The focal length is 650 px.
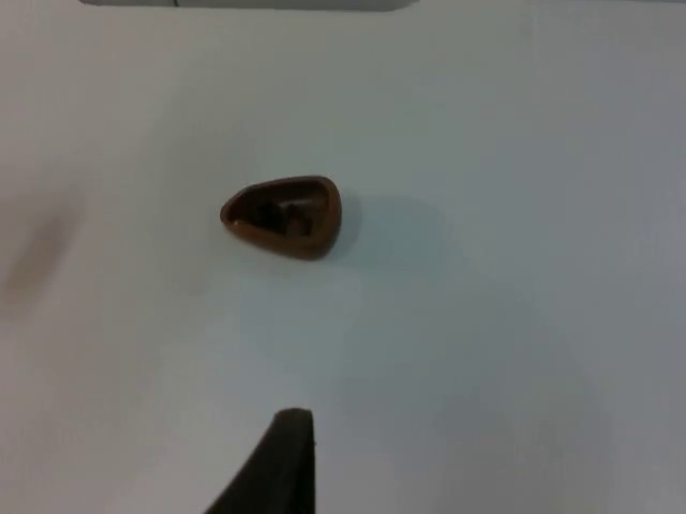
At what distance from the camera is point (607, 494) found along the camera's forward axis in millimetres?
380

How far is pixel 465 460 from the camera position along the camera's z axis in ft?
1.300

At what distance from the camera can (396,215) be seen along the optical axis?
520mm

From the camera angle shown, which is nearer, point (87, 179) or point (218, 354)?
point (218, 354)

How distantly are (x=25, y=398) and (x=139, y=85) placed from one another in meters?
0.336

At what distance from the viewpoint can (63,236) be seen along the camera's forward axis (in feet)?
1.724

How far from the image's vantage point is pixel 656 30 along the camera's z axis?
650mm

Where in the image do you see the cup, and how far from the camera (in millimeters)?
(281, 217), 504 millimeters

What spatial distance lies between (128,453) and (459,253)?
0.269 metres

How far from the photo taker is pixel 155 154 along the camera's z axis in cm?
57.9

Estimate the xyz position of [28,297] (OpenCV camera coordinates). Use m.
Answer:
(-0.233, 0.016, 0.491)

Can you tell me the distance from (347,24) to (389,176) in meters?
0.230

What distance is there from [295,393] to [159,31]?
0.458 meters

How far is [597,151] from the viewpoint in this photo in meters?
0.551

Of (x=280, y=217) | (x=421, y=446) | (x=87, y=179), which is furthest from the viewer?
(x=87, y=179)

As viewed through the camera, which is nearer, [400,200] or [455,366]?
[455,366]

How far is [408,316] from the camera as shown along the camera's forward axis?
1.514ft

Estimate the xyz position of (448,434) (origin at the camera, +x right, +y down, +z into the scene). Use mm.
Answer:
(66, 99, 407)
